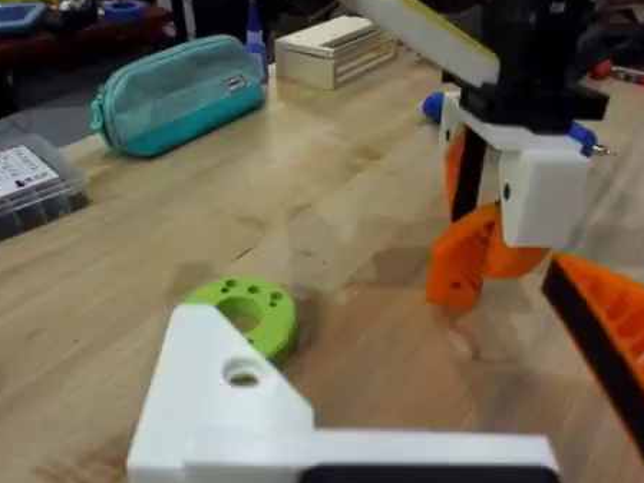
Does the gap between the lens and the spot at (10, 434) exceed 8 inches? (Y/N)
Y
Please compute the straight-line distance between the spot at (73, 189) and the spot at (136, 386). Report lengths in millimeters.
Roughly 246 millimeters.
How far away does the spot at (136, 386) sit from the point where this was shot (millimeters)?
That's 350 millimeters.
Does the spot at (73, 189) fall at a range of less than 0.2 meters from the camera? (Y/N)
N
